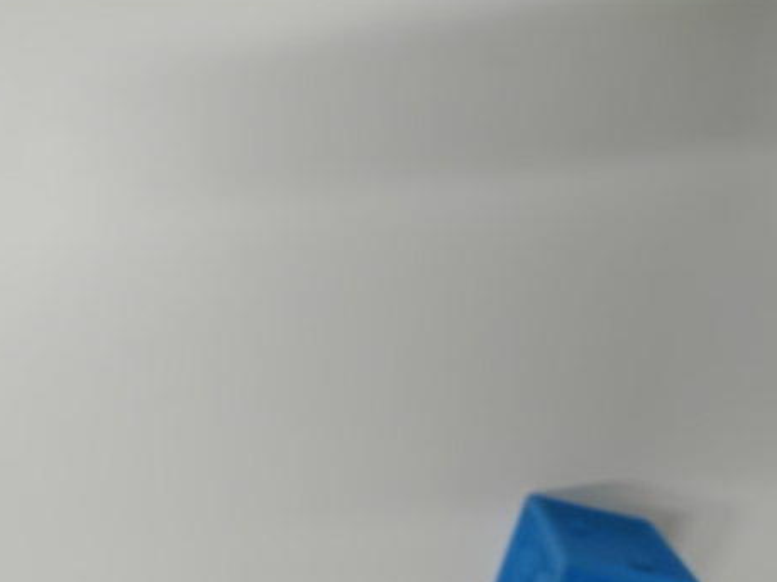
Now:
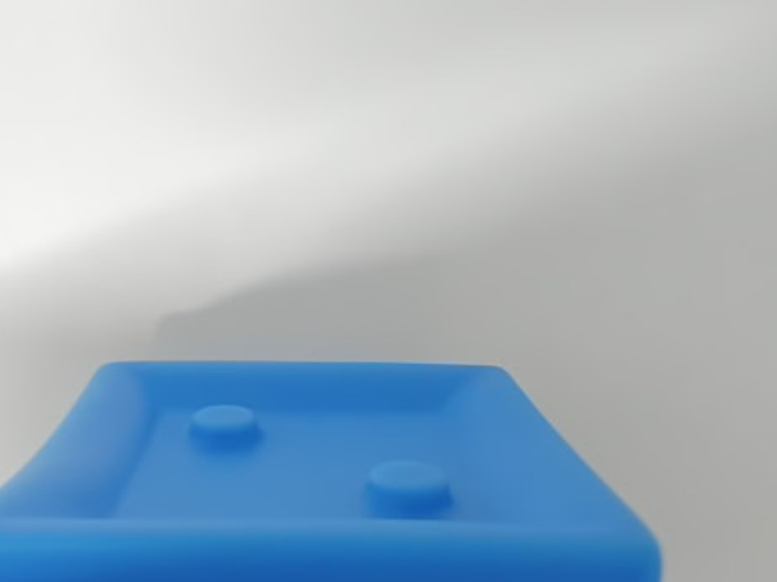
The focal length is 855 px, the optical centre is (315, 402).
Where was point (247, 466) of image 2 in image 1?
[615, 571]
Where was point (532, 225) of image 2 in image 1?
[680, 486]
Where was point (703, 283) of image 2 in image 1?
[731, 517]
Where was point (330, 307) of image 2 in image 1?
[601, 498]
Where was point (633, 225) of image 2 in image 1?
[714, 494]
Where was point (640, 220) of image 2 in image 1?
[716, 493]
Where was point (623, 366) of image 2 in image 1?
[696, 538]
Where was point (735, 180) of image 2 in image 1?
[751, 487]
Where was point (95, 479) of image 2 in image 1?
[585, 570]
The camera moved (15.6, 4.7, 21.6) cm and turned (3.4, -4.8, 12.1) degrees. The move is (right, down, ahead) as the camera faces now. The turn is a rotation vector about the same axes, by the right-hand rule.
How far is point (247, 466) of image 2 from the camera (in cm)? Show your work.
Match in image 1: (615, 571)
Lens distortion: small
Corrected for the turn = (615, 571) rotated by (-3.4, 4.8, -12.1) degrees = (738, 553)
Disparity in x = 738 - 247 = 491 px
Pixels from centre = 738 - 315 = 423 px
Depth = (focal length · move right - pixels from centre · move ahead) / disparity = (855 · 15.6 - 423 · 21.6) / 491 = (13338 - 9136.8) / 491 = 4201.2 / 491 = 8.6 cm
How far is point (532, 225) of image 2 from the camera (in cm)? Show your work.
Match in image 1: (680, 486)
Lens distortion: small
Corrected for the turn = (680, 486) rotated by (-3.4, 4.8, -12.1) degrees = (785, 452)
Disparity in x = 785 - 532 = 253 px
Pixels from centre = 785 - 315 = 470 px
Depth = (focal length · move right - pixels from centre · move ahead) / disparity = (855 · 15.6 - 470 · 21.6) / 253 = (13338 - 10152) / 253 = 3186 / 253 = 12.6 cm
